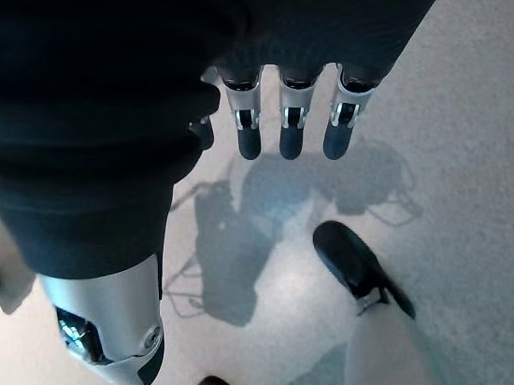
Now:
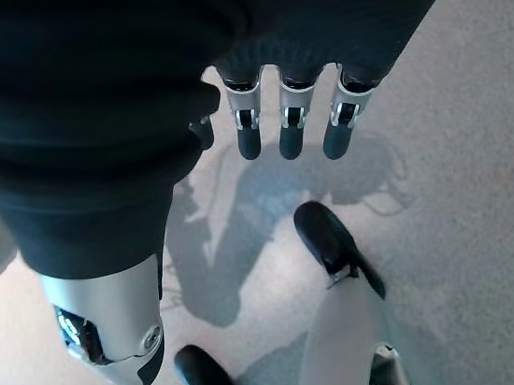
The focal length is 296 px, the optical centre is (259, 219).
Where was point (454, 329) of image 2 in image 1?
[492, 348]
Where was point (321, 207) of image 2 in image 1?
[341, 227]
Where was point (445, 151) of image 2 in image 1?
[467, 163]
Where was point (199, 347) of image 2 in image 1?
[221, 378]
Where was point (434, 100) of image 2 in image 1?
[451, 112]
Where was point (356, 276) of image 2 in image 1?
[387, 301]
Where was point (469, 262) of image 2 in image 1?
[502, 276]
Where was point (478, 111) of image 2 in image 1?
[498, 121]
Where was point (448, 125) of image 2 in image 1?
[467, 137]
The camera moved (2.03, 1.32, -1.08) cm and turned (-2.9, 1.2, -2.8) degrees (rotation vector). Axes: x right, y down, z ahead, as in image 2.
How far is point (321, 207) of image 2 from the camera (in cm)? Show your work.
In image 1: (341, 227)
Lens distortion: small
With the camera's turn undone = (341, 227) rotated by (2.9, -1.2, 2.8) degrees = (334, 216)
Disparity in x = 334 - 321 = 13 px
Pixels from centre = 334 - 259 = 75 px
Depth = (focal length × move right - pixels from centre × move ahead) / disparity = (296 × 2.03 - 75 × (-1.08)) / 13 = (600.88 - (-81)) / 13 = 681.88 / 13 = 52.5 cm
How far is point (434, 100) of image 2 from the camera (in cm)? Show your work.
In image 1: (451, 112)
Lens distortion: small
With the camera's turn undone = (451, 112) rotated by (2.9, -1.2, 2.8) degrees = (451, 106)
Disparity in x = 451 - 434 = 17 px
Pixels from centre = 451 - 259 = 192 px
Depth = (focal length × move right - pixels from centre × move ahead) / disparity = (296 × 2.03 - 192 × (-1.08)) / 17 = (600.88 - (-207.36)) / 17 = 808.24 / 17 = 47.5 cm
